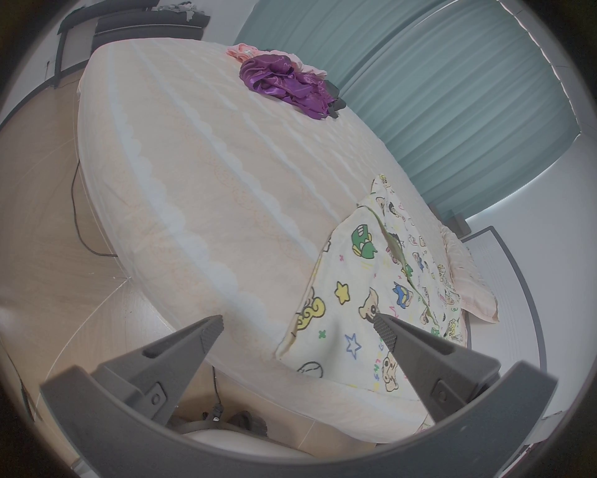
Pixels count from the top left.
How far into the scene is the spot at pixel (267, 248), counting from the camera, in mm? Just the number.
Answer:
128
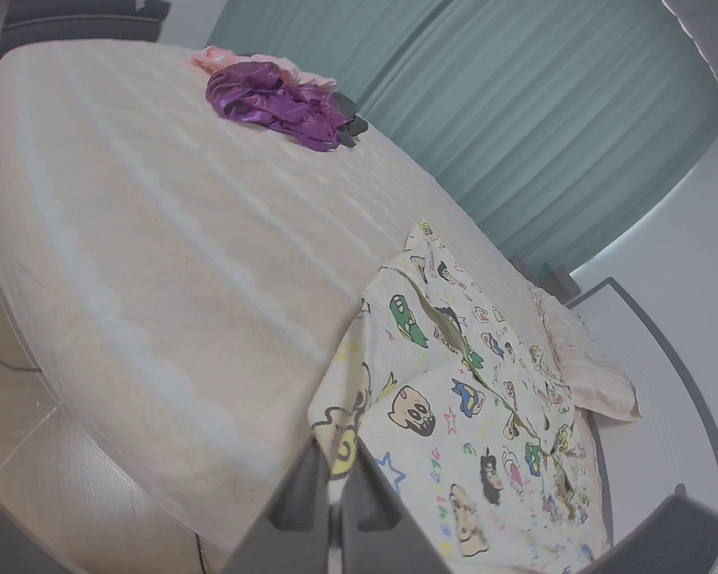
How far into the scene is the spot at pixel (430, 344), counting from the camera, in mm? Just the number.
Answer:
214
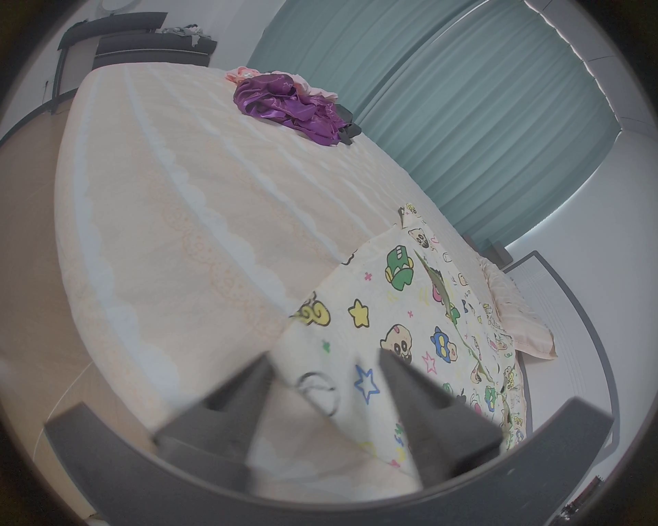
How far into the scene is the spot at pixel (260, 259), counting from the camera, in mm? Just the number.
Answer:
114
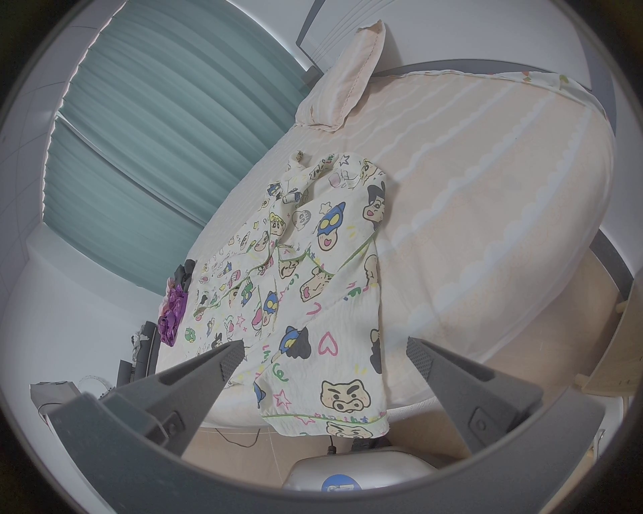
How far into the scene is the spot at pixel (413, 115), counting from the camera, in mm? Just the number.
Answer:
252
